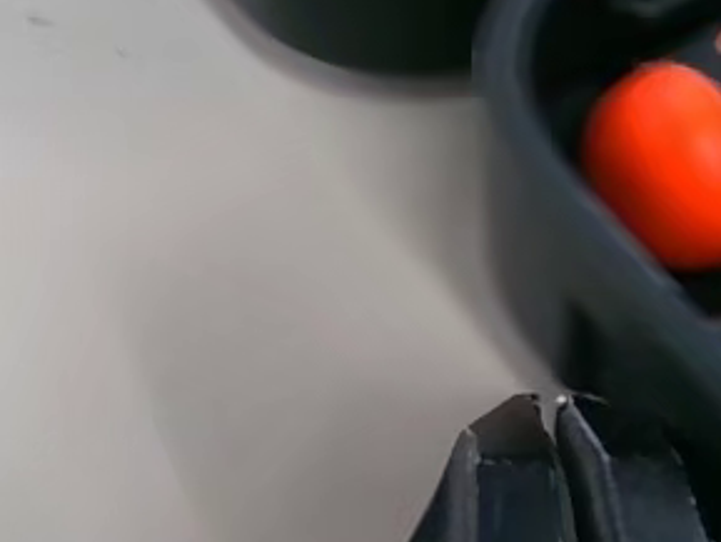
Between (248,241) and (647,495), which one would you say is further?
(248,241)

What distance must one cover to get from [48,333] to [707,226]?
0.074m

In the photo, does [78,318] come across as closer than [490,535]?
No

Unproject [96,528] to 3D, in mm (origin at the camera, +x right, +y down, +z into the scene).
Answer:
(-26, 26, 99)

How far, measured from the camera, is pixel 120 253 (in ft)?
0.398

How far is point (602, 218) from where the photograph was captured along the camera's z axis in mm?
90

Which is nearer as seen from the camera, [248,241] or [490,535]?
[490,535]

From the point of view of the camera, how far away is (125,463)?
0.339 feet

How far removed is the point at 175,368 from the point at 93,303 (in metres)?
0.014

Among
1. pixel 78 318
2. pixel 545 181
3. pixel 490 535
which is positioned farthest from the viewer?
pixel 78 318

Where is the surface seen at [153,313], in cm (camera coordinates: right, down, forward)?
(-2.3, 0.5, 11.5)

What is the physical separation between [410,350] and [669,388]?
37mm

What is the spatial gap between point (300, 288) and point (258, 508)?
0.028 metres

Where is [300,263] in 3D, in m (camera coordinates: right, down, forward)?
(-0.007, -0.001, 0.119)

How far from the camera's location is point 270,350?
0.112m

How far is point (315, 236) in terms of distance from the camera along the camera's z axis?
12.2 centimetres

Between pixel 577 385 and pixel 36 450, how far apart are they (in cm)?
5.7

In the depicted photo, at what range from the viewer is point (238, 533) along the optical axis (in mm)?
98

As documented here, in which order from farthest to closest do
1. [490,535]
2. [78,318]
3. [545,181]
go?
[78,318], [545,181], [490,535]

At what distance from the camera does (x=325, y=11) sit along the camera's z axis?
133mm

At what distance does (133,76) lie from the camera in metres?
0.141

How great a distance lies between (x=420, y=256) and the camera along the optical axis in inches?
4.71
